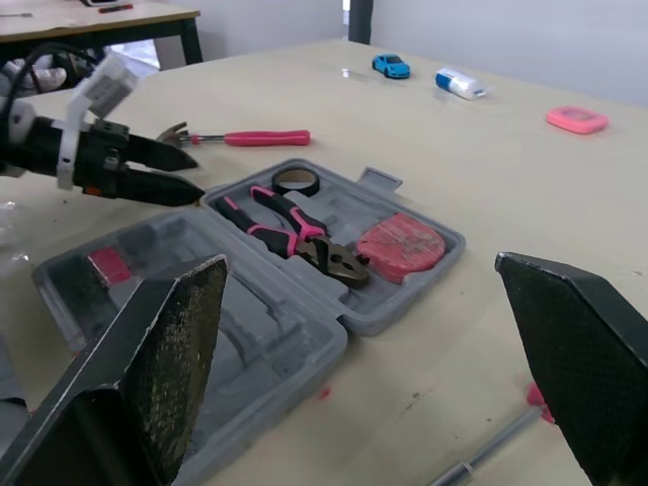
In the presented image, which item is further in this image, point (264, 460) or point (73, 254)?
point (73, 254)

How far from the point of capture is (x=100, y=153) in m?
0.32

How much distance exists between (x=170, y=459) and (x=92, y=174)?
30.9 centimetres

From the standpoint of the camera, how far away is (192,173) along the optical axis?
418mm

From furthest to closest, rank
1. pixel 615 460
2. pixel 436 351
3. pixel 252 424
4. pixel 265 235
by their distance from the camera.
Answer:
pixel 265 235
pixel 436 351
pixel 252 424
pixel 615 460

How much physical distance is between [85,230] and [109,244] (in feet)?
0.24

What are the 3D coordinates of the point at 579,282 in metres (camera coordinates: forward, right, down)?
(0.073, 0.048, 0.007)

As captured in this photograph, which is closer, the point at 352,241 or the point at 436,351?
the point at 436,351

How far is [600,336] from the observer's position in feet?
0.21

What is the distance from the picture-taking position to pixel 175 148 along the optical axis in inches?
15.75

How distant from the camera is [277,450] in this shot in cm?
19.3

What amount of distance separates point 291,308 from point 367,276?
0.185 feet

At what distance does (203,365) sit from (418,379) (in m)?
0.17

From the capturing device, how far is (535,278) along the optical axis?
85mm

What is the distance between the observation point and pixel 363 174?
361 mm

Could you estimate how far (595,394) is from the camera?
2.61 inches

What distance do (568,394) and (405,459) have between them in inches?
5.64

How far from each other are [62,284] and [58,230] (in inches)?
4.02

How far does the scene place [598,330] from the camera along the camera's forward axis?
6.5 centimetres

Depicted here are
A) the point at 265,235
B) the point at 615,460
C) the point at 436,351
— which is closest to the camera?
the point at 615,460

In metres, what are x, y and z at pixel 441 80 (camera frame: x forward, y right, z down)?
(0.646, 0.198, -0.270)

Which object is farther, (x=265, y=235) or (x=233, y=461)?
(x=265, y=235)

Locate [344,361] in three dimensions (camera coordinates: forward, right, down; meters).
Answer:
(0.233, 0.013, 0.070)
